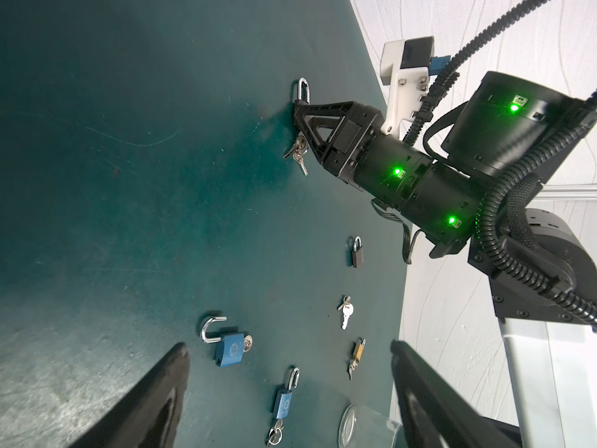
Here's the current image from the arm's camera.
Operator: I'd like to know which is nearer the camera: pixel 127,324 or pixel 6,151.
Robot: Pixel 6,151
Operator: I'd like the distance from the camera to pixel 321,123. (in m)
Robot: 0.288 m
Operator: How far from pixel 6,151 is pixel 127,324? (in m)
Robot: 0.113 m
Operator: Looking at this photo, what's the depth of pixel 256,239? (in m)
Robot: 0.263 m
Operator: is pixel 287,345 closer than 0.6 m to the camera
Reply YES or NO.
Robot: YES
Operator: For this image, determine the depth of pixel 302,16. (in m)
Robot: 0.308 m
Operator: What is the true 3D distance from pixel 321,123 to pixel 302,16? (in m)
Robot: 0.137 m
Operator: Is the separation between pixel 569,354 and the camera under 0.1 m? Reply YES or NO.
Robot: NO
